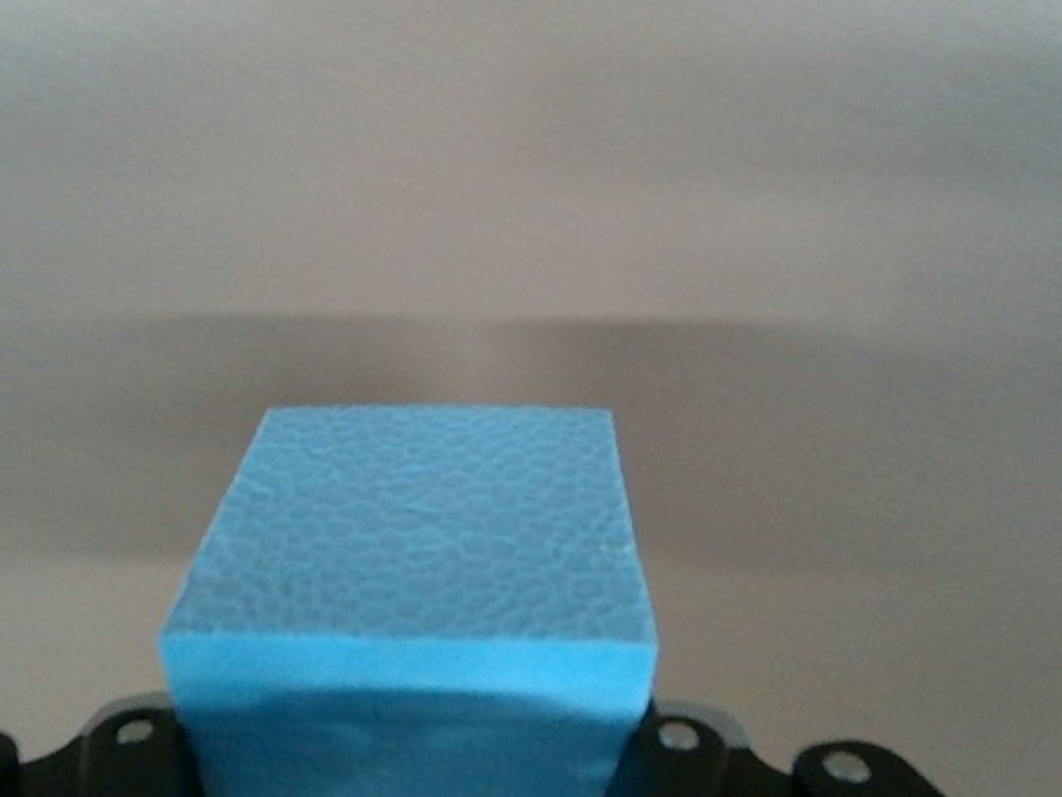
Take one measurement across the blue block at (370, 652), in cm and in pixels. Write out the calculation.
Physical span ≈ 6.1 cm
Endpoints: (163, 652), (654, 652)
Apparent span = 654 - 163 = 491 px
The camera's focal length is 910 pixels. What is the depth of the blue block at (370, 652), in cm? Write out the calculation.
Depth = focal length × physical span / apparent span = 910 × 6.1 / 491 = 11.3 cm
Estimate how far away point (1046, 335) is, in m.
0.229
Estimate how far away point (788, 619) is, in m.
0.258
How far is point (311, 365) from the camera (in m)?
0.237
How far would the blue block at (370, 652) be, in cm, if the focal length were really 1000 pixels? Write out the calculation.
Depth = focal length × physical span / apparent span = 1000 × 6.1 / 491 = 12.4 cm
